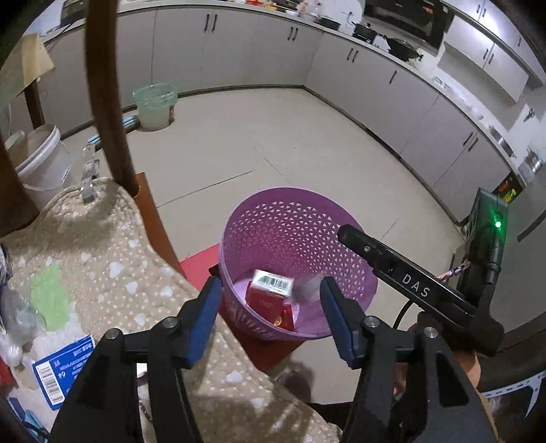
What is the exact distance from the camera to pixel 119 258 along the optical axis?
168 millimetres

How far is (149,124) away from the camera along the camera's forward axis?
902mm

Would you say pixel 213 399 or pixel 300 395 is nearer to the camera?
pixel 213 399

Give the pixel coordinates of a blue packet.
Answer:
(63, 373)

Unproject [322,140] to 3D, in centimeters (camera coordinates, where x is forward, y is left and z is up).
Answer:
(126.8, -33.1, 56.3)

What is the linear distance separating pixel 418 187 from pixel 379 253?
1.653 metres

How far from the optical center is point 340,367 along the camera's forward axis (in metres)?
0.542

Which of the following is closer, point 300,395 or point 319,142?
point 300,395

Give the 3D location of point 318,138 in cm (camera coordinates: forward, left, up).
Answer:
(126.8, -30.9, 57.7)

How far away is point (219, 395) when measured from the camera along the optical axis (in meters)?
0.126

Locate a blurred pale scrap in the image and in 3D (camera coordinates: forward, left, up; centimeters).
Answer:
[305, 288], at (40.1, -6.7, -12.2)

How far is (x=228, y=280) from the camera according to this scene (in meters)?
0.203

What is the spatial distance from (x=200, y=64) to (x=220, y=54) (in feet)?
0.547

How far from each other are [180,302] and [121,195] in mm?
141

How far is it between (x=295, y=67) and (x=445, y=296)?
214.5cm

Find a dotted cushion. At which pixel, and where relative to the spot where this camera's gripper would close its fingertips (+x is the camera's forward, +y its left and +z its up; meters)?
(112,259), offset (0.036, 0.161, 0.002)

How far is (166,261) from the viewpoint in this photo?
0.641 ft

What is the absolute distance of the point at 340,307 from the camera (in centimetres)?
8.7

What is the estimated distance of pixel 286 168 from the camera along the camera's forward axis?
1001 millimetres

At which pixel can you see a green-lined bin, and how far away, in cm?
[155, 105], 81.4 cm

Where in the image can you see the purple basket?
[239,238]

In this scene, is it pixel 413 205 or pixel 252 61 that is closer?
pixel 413 205
